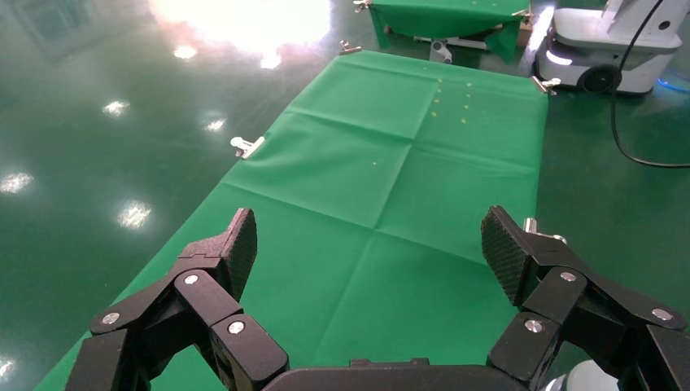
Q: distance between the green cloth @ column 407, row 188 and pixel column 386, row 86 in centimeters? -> About 33.9 centimeters, straight-line.
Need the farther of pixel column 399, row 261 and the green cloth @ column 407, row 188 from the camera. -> I'd go with the green cloth @ column 407, row 188.
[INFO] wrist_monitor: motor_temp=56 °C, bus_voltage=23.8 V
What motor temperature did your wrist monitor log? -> 56 °C
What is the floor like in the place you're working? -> It is a shiny, dark green floor that reflects the lights above.
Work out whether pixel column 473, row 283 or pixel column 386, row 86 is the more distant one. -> Pixel column 386, row 86, it's more distant.
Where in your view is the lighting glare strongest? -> Near the top, left of centre
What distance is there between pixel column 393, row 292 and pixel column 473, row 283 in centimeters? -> Close to 12.9 centimeters.
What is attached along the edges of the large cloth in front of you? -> Metal clips
